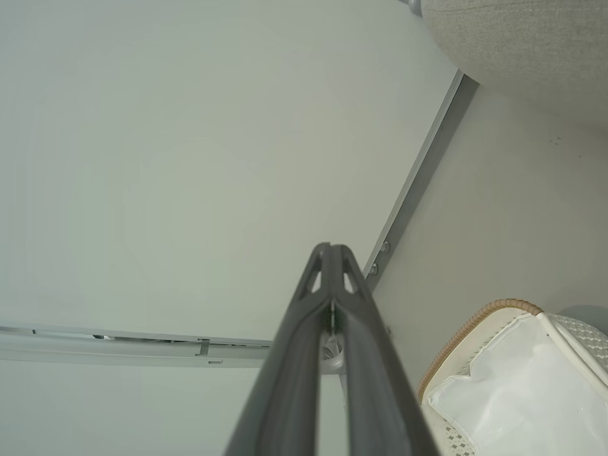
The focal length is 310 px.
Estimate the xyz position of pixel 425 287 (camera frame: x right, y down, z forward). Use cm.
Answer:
(29.4, 14.4, 73.7)

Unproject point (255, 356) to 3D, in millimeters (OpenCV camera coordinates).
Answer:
(-141, 380, 929)

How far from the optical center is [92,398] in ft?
2.260

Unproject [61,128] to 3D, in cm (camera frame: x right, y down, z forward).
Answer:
(-44.7, -18.5, 58.7)

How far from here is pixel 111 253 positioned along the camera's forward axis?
0.745 m

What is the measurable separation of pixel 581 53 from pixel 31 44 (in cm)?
73.1

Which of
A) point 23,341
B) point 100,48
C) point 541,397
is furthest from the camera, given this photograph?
point 23,341

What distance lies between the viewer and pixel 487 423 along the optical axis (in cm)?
44.8

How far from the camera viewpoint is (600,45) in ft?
0.537

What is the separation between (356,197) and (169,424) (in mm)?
663

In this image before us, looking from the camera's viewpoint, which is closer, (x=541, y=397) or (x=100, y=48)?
(x=541, y=397)

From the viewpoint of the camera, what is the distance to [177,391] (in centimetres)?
75.5

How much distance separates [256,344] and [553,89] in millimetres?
954

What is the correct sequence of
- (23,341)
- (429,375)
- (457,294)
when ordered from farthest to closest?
(23,341)
(457,294)
(429,375)

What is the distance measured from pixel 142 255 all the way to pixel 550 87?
2.653 ft

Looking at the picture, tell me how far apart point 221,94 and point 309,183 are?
0.851 feet

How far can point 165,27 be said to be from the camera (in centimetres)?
53.8

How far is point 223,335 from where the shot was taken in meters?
0.959

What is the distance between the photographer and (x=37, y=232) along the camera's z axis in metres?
0.688

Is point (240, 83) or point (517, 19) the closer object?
point (517, 19)

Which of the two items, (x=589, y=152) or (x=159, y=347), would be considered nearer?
(x=589, y=152)

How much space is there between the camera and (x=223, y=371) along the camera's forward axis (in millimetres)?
830

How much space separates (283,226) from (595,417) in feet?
2.084
